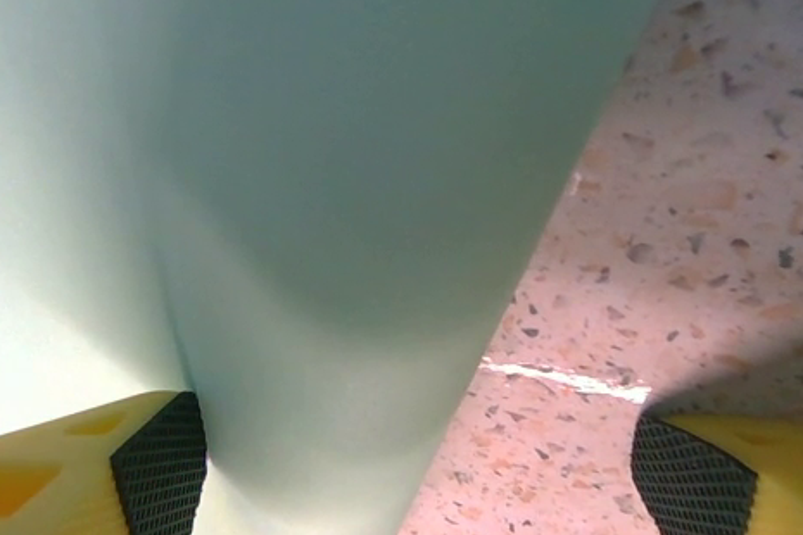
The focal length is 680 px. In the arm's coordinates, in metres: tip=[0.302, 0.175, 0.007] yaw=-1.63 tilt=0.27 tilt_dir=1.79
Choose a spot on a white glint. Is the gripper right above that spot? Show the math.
White glint: pixel (636, 394)
Where the gripper would land: (438, 402)
Gap right in the image ≈ 0.025 m
Gap up in the image ≈ 0.010 m
Image right, in the arm's axes = (cos(yaw), sin(yaw)) = (cos(-1.63), sin(-1.63)) = (-0.059, -0.998)
Image up, in the arm's axes = (-sin(yaw), cos(yaw)) = (0.998, -0.059)
Move = gap right · image right + gap up · image up = 0.025 · (-0.059, -0.998) + 0.010 · (0.998, -0.059) = (0.009, -0.026) m
New position = tip + move = (0.302, 0.175) + (0.009, -0.026) = (0.311, 0.149) m
Distance to move = √(0.009² + (-0.026)²) = 0.028 m
Lined up (within 0.02 m)? 0.028 ≥ 0.02, so no
